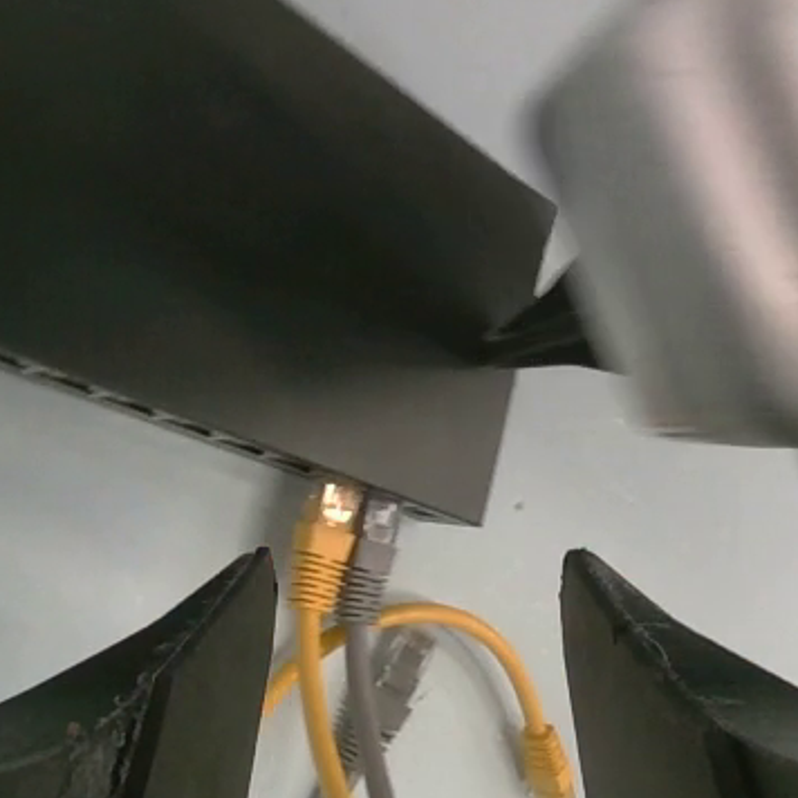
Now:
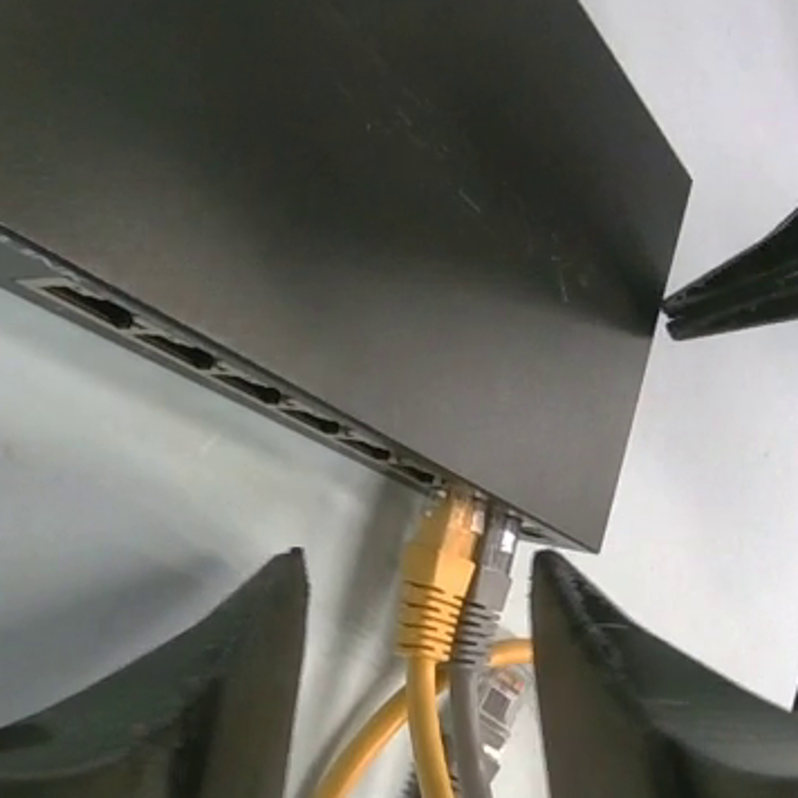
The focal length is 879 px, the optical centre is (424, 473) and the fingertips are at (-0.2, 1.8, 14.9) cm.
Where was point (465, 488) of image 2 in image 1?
[343, 478]
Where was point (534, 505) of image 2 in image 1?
[411, 490]
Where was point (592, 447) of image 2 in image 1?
[464, 443]
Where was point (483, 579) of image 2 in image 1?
[363, 547]
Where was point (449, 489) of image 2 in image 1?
[326, 477]
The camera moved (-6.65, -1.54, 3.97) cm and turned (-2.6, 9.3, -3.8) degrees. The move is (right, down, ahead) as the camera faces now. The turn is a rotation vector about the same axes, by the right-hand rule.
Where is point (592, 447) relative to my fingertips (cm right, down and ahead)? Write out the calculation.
In image 1: (464, 443)
Lens distortion: small
Without the rotation = (464, 443) rotated by (2.6, -9.3, 3.8) degrees = (324, 401)
Parallax in x = 324 − 592 = -268 px
Pixels from centre = 324 − 424 = -100 px
Depth = (focal length × move right − pixels from centre × move ahead) / parallax = (879 × (-6.65) − (-100) × 3.97) / (-268) = (-5845.35 − (-397)) / (-268) = -5448.35 / (-268) = 20.3 cm
Right of the camera = (x − centre x) × depth / focal length = (592 − 424) × 20.3 / 879 = 3.9 cm
Down from the camera = (y − centre y) × depth / focal length = (447 − 473) × 20.3 / 879 = -0.6 cm
Offset = (right, down, depth) − fingertips = (3.9, -0.6, 20.3) − (-0.2, 1.8, 14.9) = (4.1, -2.4, 5.4) cm
Would closing now pinch that exact spot? no
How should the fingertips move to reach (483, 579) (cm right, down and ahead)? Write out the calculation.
In image 1: (363, 547)
Lens distortion: small
Without the rotation = (363, 547) rotated by (2.6, -9.3, 3.8) degrees = (214, 499)
Parallax in x = 214 − 483 = -269 px
Pixels from centre = 214 − 424 = -210 px
Depth = (focal length × move right − pixels from centre × move ahead) / parallax = (879 × (-6.65) − (-210) × 3.97) / (-269) = (-5845.35 − (-833.7)) / (-269) = -5011.65 / (-269) = 18.6 cm
Right of the camera = (x − centre x) × depth / focal length = (483 − 424) × 18.6 / 879 = 1.2 cm
Down from the camera = (y − centre y) × depth / focal length = (579 − 473) × 18.6 / 879 = 2.2 cm
Offset = (right, down, depth) − fingertips = (1.2, 2.2, 18.6) − (-0.2, 1.8, 14.9) = (1.4, 0.4, 3.7) cm
Would closing now pinch that exact spot? no
